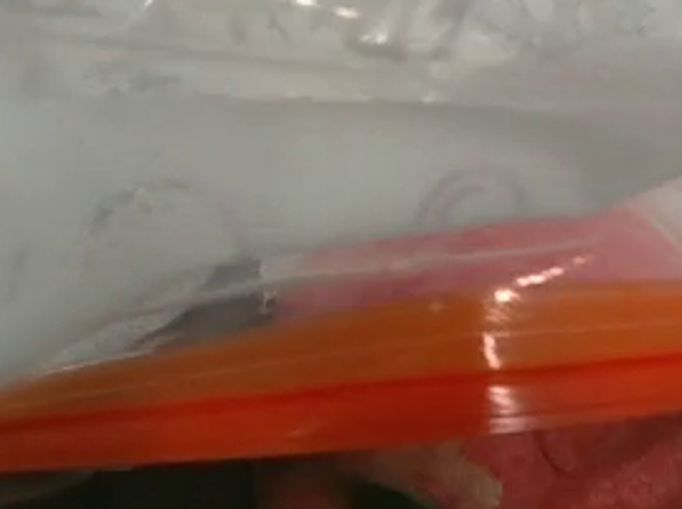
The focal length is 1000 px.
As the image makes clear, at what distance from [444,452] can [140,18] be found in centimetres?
19.8

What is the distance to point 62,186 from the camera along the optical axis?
0.239 m

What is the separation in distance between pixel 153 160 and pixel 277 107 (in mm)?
31

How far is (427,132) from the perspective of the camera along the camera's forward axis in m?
0.242

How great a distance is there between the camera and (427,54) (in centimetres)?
25.1

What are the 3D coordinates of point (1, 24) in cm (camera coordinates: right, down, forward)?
(-8.3, -5.7, 26.0)

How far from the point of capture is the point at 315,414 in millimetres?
83

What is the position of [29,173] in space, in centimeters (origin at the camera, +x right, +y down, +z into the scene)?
(-6.9, -1.9, 24.1)

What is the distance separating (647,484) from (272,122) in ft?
0.564

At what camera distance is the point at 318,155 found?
0.790 ft

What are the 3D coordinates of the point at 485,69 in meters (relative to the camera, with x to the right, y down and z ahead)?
(0.036, -0.047, 0.248)

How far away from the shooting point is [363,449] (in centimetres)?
8.6

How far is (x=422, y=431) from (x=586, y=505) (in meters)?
0.017

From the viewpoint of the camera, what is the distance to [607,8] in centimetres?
25.2

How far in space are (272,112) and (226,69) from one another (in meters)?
0.017

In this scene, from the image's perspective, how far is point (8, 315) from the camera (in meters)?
0.228

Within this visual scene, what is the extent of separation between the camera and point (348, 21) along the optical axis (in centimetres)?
25.6
